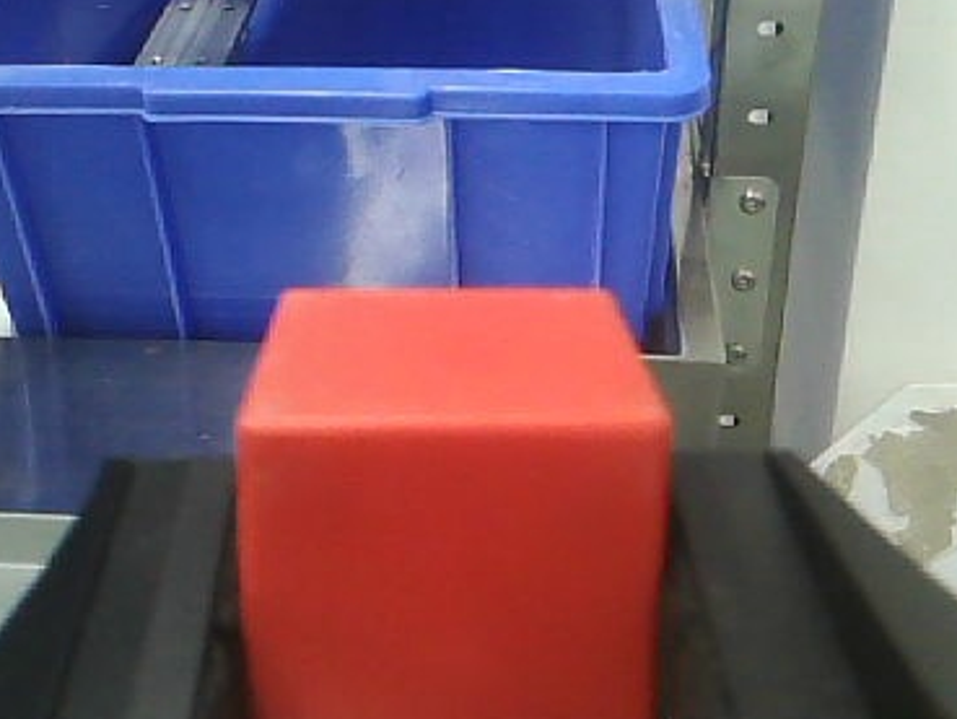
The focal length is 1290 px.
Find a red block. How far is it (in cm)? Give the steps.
Pixel: (455, 452)
Endpoints: (239, 542), (665, 542)
Size in the image = 665 - 239 = 426 px
True size ≈ 3.2 cm
Distance = focal length · true size / size in the image = 1290 · 3.2 / 426 = 9.7 cm
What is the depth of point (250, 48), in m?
0.889
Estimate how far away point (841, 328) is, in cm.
81.0
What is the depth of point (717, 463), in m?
0.106
